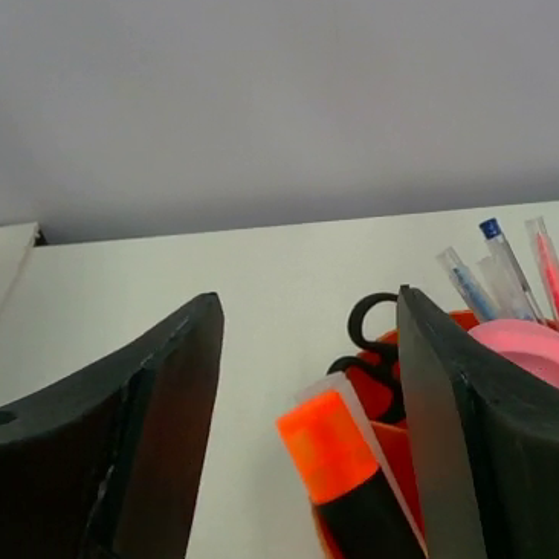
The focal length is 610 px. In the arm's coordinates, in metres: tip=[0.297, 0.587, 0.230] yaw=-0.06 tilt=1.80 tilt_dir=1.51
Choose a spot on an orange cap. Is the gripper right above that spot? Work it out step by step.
Orange cap: at (335, 443)
Where the gripper would land: (324, 492)
Offset right in the picture ~ 0.004 m
Offset up in the picture ~ 0.011 m
Picture right, in the arm's axes = (cos(yaw), sin(yaw)) = (cos(-0.06), sin(-0.06)) = (0.998, -0.060)
Picture up, in the arm's axes = (-sin(yaw), cos(yaw)) = (0.060, 0.998)
Move = offset right * picture right + offset up * picture up = 0.004 * (0.998, -0.060) + 0.011 * (0.060, 0.998) = (0.005, 0.011) m
New position = tip + move = (0.297, 0.587) + (0.005, 0.011) = (0.302, 0.598) m
Length of the move = sqrt(0.005**2 + 0.011**2) = 0.012 m
Lined up (within 0.02 m)? 0.012 < 0.02, so yes
